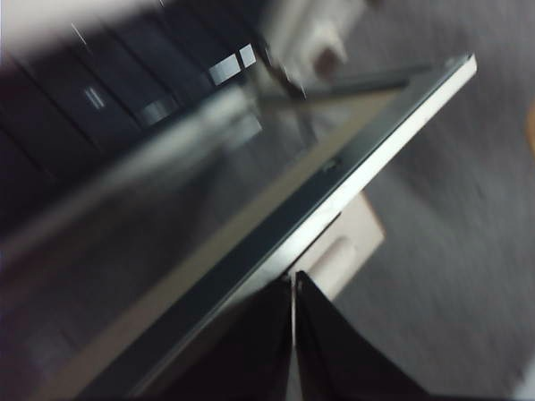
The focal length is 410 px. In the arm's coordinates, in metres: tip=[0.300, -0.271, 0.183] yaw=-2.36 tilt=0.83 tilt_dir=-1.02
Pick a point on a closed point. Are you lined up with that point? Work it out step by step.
Closed point: at (294, 285)
Where the gripper would land if lowered vertically: (292, 268)
Gap right in the image: about -0.005 m
Gap up in the image: about -0.011 m
Image right, in the arm's axes = (cos(yaw), sin(yaw)) = (cos(-2.36), sin(-2.36)) = (-0.710, -0.704)
Image up, in the arm's axes = (-sin(yaw), cos(yaw)) = (0.704, -0.710)
Move = gap right * image right + gap up * image up = -0.005 * (-0.710, -0.704) + (-0.011) * (0.704, -0.710) = (-0.004, 0.011) m
New position = tip + move = (0.300, -0.271) + (-0.004, 0.011) = (0.296, -0.260) m
Length of the move = sqrt((-0.004)^2 + 0.011^2) = 0.012 m
Lined up (within 0.02 m)? 0.012 < 0.02, so yes
